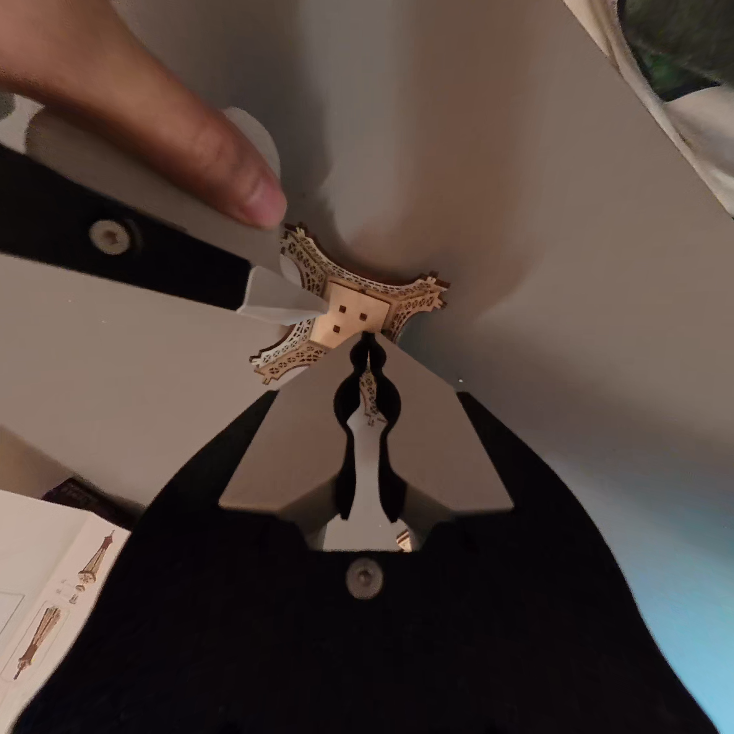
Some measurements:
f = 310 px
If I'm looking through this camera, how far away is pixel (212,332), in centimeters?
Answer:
approximately 17.6 cm
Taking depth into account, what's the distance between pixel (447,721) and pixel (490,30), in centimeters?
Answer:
approximately 18.8 cm
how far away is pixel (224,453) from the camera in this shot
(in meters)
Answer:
approximately 0.076 m
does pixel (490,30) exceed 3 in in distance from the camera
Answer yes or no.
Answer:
yes
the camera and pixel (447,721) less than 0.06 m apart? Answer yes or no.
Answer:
yes
